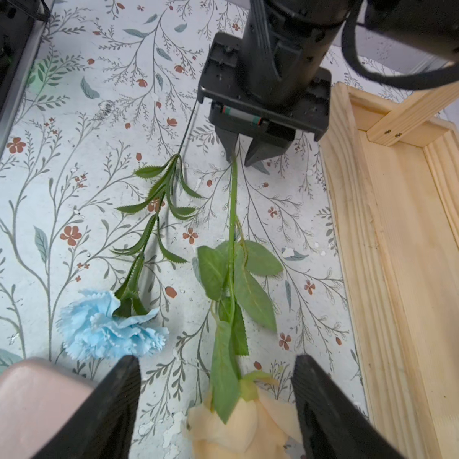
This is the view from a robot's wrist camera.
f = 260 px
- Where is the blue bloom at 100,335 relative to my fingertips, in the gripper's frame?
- In the end effector's frame, the offset from the fingertips to the blue bloom at 100,335 is 7 cm to the left, 4 cm down and 5 cm forward.
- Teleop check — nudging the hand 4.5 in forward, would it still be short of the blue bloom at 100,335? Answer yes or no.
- No.
